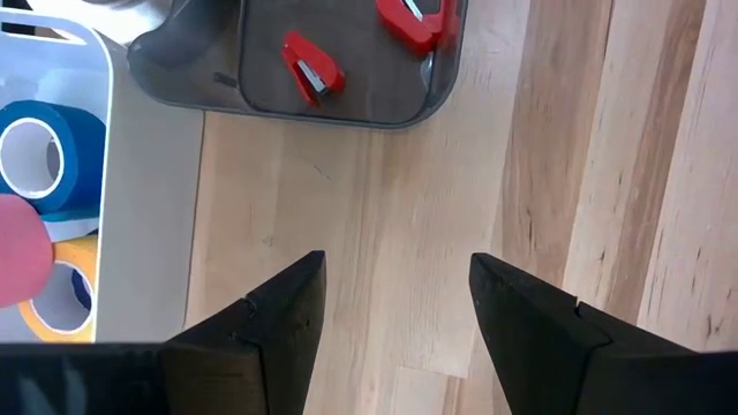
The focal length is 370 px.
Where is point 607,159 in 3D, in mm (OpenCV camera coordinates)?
(132, -29, 208)

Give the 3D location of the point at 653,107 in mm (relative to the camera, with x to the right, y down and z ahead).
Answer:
(154, -57, 203)

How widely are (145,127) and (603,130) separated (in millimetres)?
243

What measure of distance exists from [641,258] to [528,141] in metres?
0.092

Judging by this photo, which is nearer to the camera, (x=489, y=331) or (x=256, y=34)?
(x=489, y=331)

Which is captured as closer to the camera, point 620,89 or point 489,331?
point 489,331

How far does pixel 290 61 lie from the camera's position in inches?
8.23

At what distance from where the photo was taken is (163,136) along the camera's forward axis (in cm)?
19.8

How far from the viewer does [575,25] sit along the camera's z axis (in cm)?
20.5

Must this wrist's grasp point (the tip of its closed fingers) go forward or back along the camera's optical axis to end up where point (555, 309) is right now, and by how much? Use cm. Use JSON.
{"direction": "back", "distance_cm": 4.0}

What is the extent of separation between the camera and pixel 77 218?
0.220 metres

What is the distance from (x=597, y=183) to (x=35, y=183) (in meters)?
0.314

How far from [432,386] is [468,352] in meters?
0.032

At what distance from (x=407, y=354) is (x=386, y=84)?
0.166m

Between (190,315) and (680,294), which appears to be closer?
(680,294)

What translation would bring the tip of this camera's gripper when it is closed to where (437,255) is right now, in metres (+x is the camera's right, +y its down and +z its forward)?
(0.030, 0.008, 0.117)

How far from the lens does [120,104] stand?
164 mm

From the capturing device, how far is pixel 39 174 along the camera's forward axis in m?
0.205

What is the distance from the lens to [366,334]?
0.777 feet

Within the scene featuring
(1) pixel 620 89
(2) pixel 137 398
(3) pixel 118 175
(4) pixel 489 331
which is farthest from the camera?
(1) pixel 620 89

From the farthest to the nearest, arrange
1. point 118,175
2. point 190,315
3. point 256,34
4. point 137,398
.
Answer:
point 190,315, point 256,34, point 118,175, point 137,398

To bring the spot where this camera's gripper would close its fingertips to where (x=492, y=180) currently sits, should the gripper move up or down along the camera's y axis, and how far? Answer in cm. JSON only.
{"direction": "up", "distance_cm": 3.7}

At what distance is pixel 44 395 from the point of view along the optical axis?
0.036 meters

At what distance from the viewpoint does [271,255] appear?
0.242 metres

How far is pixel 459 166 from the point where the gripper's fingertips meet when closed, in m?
0.127

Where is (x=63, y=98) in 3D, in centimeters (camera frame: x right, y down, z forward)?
(-20.7, -7.6, 24.8)

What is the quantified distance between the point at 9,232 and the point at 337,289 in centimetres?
17.2
